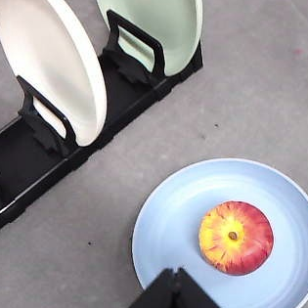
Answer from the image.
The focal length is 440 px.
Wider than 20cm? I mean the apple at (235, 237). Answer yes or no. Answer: no
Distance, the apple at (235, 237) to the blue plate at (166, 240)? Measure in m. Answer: about 0.079m
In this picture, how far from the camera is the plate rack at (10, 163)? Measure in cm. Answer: about 57.0cm
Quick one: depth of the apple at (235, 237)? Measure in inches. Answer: about 18.1in
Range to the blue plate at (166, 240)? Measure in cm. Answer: about 49.2cm
